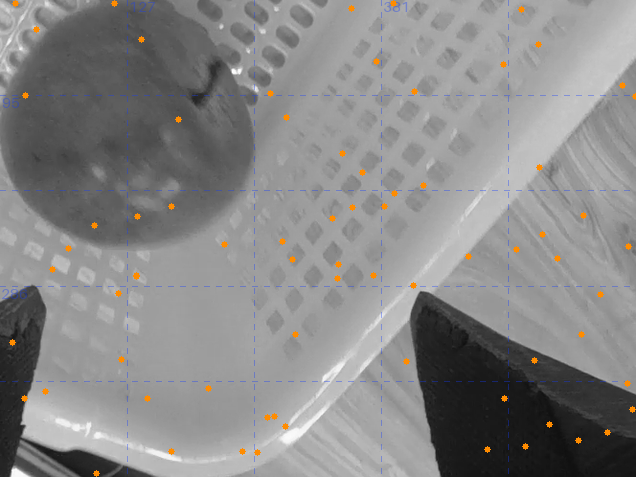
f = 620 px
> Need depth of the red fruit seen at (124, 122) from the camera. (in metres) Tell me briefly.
The depth is 0.176 metres.
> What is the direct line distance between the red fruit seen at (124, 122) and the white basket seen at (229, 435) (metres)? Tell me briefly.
Somewhere around 0.104 metres.
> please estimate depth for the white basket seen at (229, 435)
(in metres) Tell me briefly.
Roughly 0.199 metres from the viewpoint.
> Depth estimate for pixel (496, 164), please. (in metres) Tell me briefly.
It's roughly 0.182 metres from the lens.
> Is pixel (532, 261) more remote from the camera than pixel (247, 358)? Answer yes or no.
yes
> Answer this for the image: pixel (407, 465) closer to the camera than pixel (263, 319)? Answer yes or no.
no
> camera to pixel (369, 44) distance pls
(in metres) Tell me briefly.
Roughly 0.236 metres from the viewpoint.
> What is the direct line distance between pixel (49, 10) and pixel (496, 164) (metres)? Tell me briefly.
They're about 0.167 metres apart.
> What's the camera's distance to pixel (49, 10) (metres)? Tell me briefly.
Roughly 0.219 metres from the viewpoint.
